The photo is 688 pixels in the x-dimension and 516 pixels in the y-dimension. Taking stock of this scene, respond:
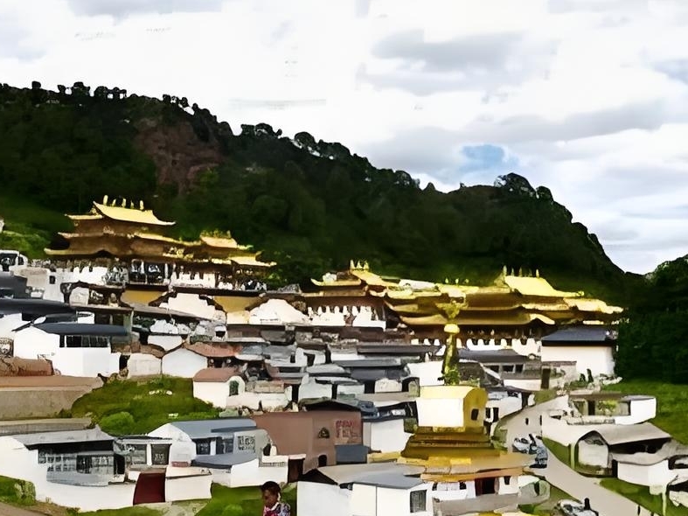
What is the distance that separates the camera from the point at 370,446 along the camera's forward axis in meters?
43.4

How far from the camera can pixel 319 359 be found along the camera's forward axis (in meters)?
56.7

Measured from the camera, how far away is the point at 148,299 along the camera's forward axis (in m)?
71.0

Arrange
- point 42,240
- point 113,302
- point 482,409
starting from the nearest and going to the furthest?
point 482,409 < point 113,302 < point 42,240

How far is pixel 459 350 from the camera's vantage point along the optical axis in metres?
64.8

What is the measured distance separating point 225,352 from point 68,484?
1840 centimetres

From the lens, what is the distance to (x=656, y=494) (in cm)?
4287

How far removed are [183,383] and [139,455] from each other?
10.9 metres

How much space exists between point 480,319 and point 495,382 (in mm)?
11770

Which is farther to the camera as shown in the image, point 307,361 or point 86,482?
point 307,361

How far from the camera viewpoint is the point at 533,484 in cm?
3756

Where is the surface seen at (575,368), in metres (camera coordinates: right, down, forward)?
(12.17, 5.85, 65.17)

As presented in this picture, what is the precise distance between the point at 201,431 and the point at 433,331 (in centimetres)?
3482

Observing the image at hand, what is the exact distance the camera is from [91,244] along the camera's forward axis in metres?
75.4

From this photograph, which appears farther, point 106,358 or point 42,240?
point 42,240

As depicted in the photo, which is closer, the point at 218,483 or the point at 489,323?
the point at 218,483

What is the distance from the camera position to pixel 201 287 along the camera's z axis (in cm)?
7607

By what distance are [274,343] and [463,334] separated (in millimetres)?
12699

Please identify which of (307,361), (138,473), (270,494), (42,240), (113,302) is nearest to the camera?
(270,494)

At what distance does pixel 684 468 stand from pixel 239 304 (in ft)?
112

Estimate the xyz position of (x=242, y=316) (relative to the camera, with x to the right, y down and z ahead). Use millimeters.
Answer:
(-5425, 3133, 70972)

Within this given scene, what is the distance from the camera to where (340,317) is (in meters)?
76.4

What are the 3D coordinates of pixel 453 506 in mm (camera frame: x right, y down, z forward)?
(2764, 6142, 31513)
